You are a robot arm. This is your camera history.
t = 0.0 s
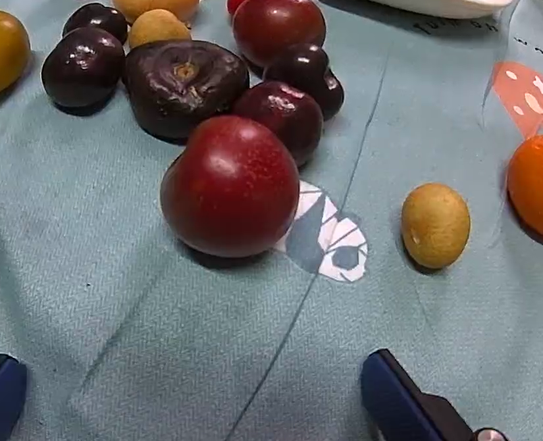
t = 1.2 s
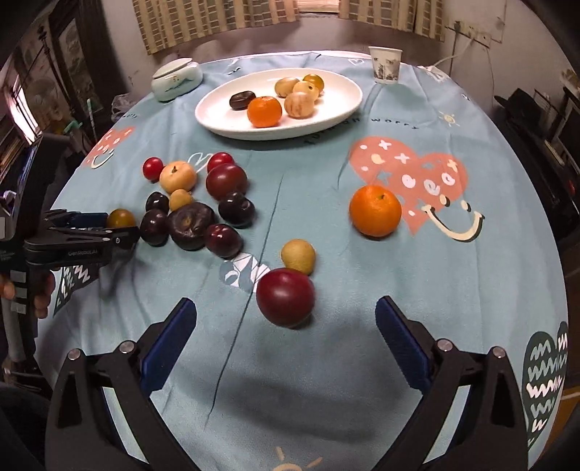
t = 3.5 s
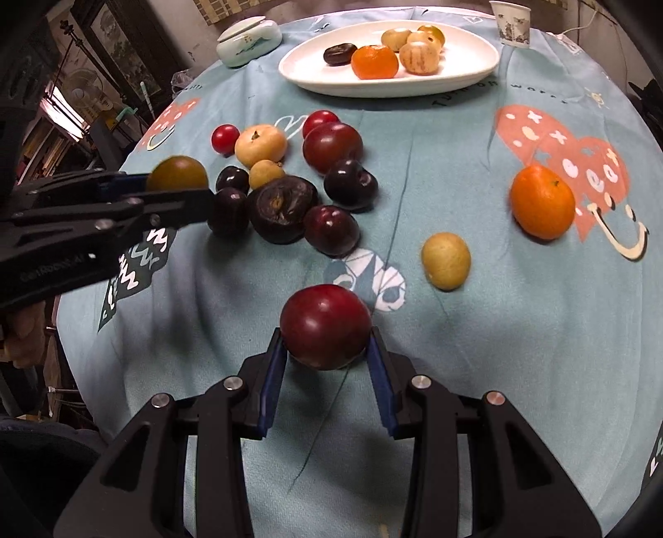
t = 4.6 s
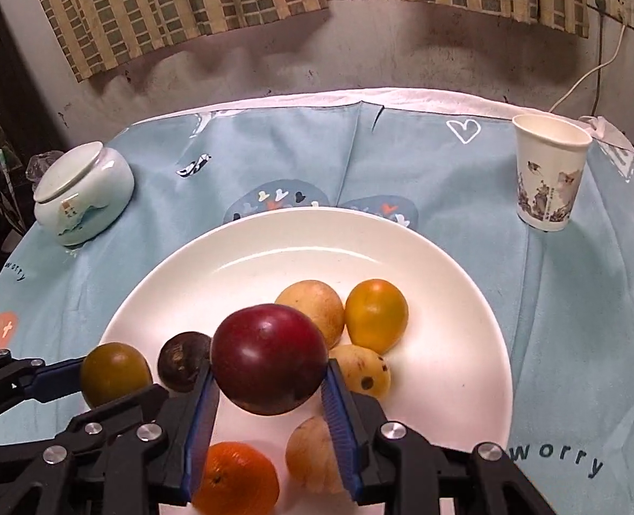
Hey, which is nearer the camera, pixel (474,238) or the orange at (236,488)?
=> orange at (236,488)
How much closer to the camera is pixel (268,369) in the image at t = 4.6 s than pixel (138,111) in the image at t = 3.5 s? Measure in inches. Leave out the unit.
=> 41.5
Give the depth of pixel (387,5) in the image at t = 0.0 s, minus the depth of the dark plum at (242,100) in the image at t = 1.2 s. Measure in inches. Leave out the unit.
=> -2.6
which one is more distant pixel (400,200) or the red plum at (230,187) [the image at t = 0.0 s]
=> pixel (400,200)
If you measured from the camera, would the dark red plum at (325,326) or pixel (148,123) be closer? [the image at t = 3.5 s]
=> dark red plum at (325,326)
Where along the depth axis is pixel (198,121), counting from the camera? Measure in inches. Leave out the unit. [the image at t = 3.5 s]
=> 11.4
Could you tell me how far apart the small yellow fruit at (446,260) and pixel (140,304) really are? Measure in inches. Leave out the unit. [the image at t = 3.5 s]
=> 9.3
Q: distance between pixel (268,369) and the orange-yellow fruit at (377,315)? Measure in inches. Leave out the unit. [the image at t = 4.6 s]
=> 3.6
